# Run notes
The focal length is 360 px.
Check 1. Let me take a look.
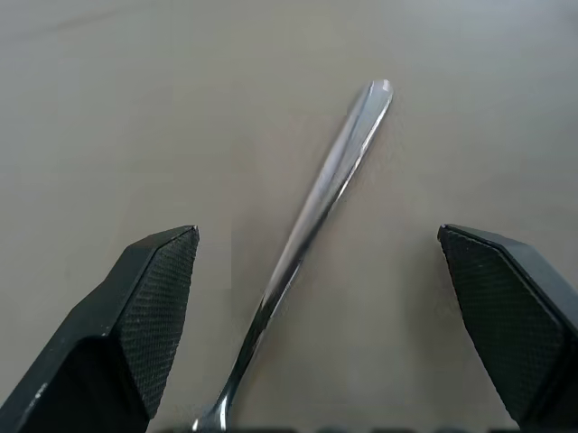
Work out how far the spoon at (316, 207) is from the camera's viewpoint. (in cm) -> ~11.2 cm.
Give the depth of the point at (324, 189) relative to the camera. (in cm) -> ~11.4 cm.
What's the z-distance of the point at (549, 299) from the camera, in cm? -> ~6.1 cm.
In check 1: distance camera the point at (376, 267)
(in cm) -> ~10.3 cm.
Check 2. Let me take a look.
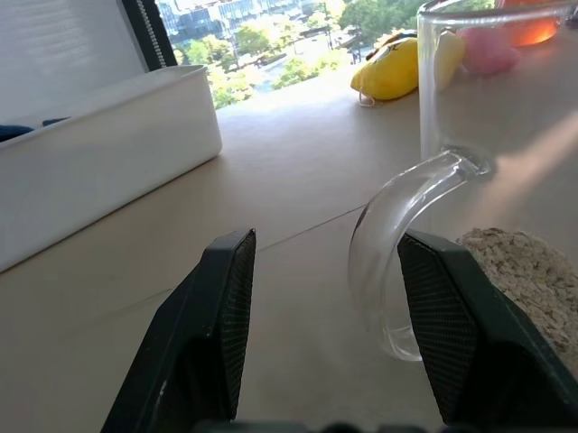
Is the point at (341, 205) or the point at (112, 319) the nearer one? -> The point at (112, 319).
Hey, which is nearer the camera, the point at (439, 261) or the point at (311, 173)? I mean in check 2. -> The point at (439, 261).
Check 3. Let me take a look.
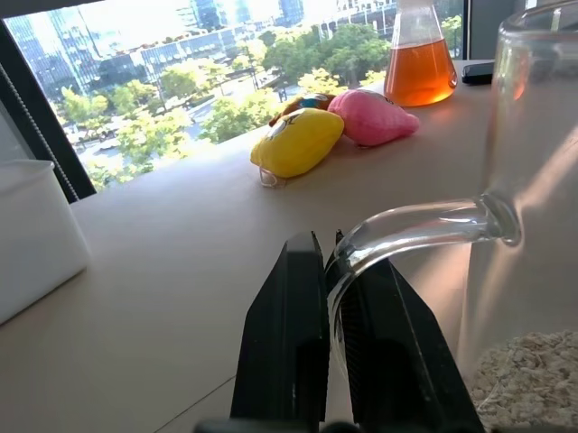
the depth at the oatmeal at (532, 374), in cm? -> ~12.6 cm.
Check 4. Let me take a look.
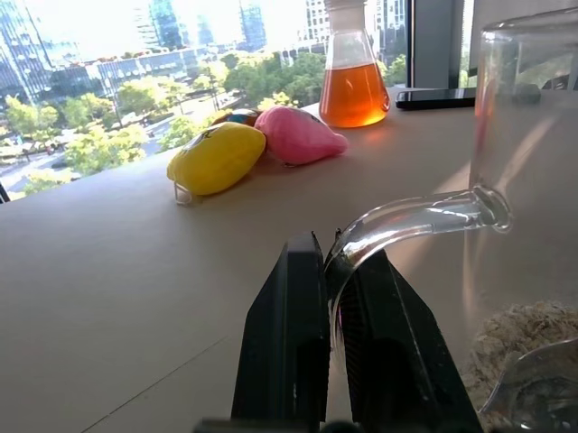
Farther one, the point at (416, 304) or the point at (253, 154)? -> The point at (253, 154).
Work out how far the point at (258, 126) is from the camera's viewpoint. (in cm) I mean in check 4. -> ~39.6 cm.
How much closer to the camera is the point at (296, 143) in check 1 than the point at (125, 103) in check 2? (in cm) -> 14.3 cm.
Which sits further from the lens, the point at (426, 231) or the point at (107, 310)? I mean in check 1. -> The point at (426, 231).
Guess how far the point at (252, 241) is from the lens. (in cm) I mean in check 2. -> ~10.8 cm.
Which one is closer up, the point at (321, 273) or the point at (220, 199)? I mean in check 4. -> The point at (321, 273).
